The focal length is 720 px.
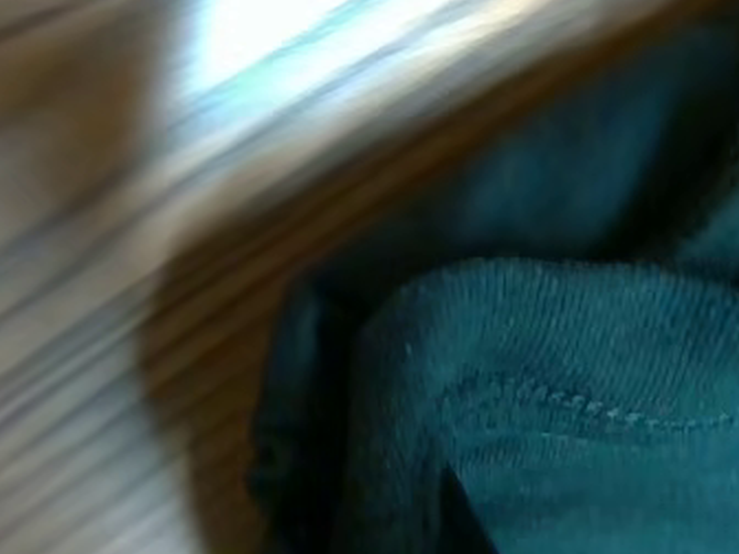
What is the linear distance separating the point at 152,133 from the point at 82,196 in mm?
16

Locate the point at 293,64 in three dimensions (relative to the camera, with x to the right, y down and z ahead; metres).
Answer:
(-0.013, -0.036, 0.120)

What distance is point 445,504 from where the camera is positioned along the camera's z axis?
0.254 ft

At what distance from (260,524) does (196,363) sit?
0.144 feet

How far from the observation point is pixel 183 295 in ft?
0.43

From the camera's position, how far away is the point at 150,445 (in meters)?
0.14

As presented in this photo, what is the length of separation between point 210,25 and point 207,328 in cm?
5.5

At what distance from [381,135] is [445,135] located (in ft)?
0.04

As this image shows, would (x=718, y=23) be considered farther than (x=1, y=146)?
Yes

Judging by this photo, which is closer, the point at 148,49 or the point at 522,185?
the point at 148,49

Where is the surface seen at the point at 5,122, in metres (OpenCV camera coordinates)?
(-0.056, -0.024, 0.110)

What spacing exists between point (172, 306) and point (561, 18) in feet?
0.30

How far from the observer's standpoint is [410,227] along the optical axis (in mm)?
137

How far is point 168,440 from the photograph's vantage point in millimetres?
143

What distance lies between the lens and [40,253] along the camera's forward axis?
0.394ft

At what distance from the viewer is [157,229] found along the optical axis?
0.12 metres

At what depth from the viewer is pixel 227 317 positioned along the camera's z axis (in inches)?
5.36

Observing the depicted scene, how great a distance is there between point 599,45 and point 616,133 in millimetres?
18

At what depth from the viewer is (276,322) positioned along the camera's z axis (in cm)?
13.2

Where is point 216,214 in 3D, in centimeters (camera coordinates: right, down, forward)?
(-2.7, -1.1, 12.7)

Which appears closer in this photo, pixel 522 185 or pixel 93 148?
pixel 93 148
